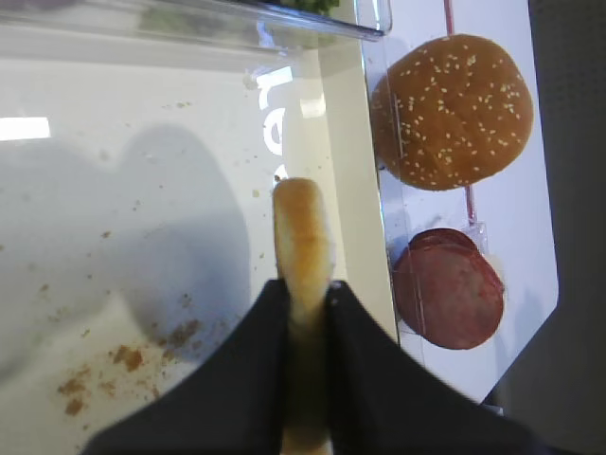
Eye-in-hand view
The scene depth at the point at (310, 72) is 26 centimetres.
Weighing the point at (462, 210) against the point at (282, 32) for camera distance, the nearer is the point at (282, 32).
In this image, the depth of the point at (464, 207) is roughly 42 centimetres.
Between the point at (519, 230) and the point at (190, 184), the nearer to the camera turns out to be the point at (190, 184).
